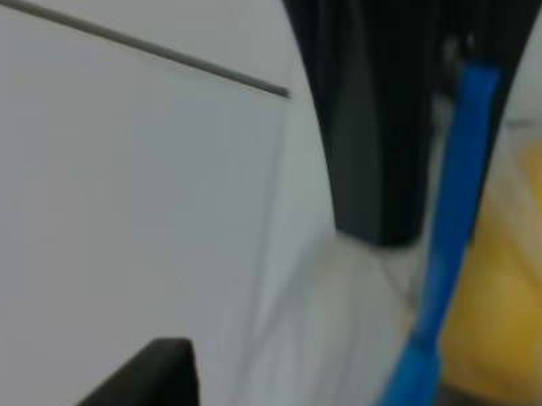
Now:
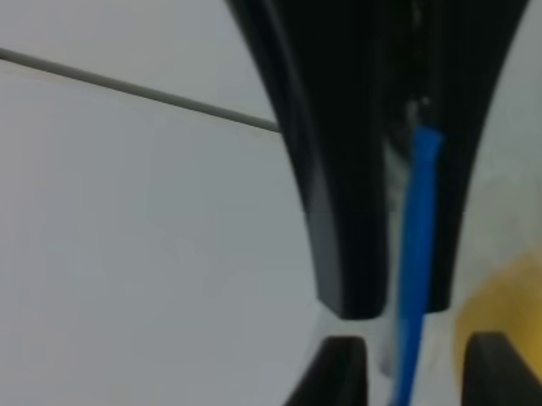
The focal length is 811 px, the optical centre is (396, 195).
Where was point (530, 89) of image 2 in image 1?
hidden
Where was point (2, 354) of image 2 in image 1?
out of view
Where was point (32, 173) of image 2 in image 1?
out of view
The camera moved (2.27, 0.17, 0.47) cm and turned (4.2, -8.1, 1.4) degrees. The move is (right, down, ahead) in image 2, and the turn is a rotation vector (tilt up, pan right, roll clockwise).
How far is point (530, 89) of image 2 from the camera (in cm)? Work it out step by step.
In image 1: hidden, so can't triangulate
Depth by eye: about 41.4 cm
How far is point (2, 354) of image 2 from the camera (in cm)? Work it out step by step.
In image 1: out of view, so can't triangulate
Depth by eye: about 42.5 cm
